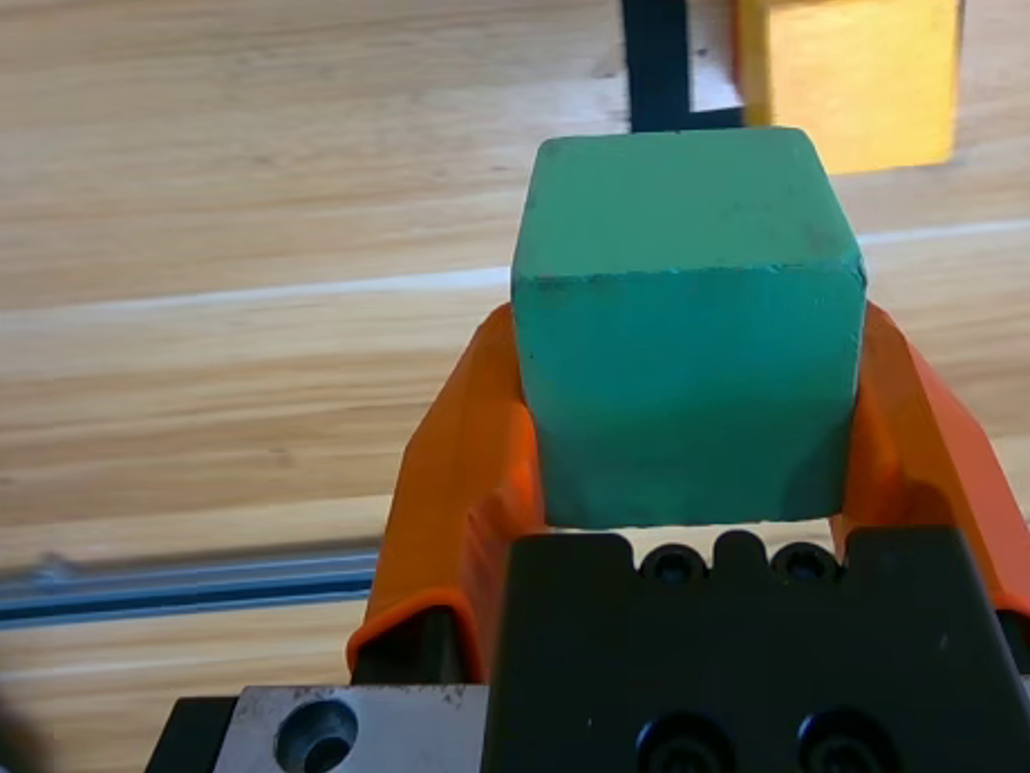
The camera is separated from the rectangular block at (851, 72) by 0.19m.
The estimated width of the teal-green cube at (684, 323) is 0.04m.
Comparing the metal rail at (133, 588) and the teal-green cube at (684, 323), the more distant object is the metal rail.
